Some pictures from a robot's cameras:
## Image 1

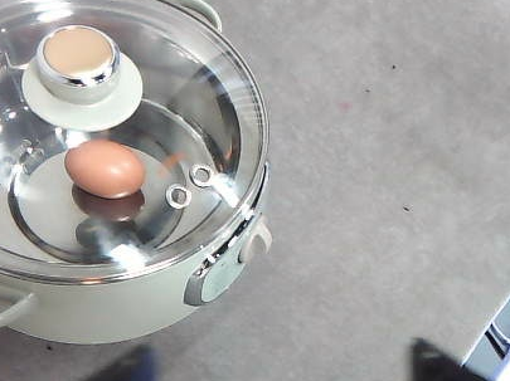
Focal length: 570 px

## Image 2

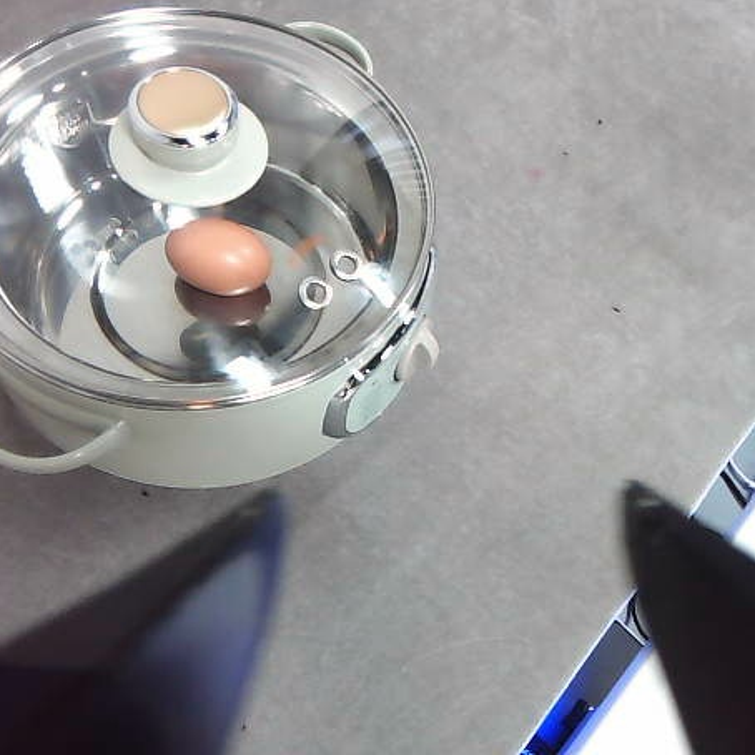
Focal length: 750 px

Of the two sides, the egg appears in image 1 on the left.
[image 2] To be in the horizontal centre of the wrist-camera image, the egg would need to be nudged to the right.
